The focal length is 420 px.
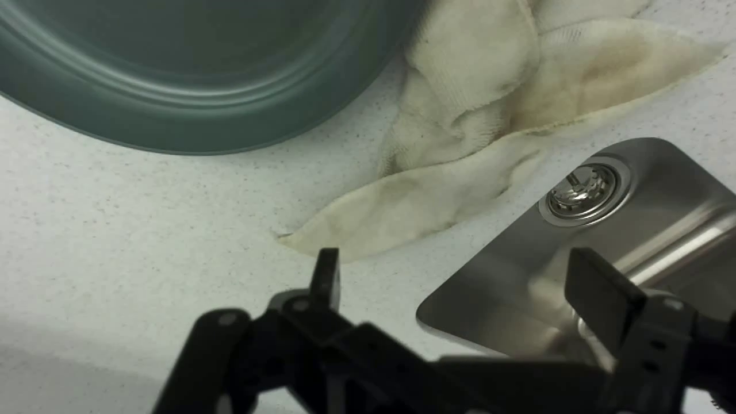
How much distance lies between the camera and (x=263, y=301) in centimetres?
38.2

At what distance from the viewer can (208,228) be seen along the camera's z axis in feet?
1.052

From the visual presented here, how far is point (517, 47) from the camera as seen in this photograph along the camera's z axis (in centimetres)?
22.0

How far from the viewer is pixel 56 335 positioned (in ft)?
1.306

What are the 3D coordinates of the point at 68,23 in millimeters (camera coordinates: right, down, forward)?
(-154, -94, 216)

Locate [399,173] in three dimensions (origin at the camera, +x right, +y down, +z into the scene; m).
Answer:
(0.019, -0.022, 0.272)

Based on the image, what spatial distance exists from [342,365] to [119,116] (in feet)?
0.698

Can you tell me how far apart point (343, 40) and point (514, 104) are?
0.110 metres

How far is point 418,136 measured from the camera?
0.261 meters

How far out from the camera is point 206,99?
0.793 feet

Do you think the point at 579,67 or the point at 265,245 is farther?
the point at 265,245

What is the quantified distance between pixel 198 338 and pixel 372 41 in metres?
0.167

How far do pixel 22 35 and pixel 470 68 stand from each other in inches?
9.01

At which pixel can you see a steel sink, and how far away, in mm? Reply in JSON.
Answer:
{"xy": [489, 293], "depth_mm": 484}

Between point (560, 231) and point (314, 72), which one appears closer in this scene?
point (314, 72)

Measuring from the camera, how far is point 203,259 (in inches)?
13.46

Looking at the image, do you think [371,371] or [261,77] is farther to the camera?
[261,77]

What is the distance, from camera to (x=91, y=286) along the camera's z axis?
0.356 meters
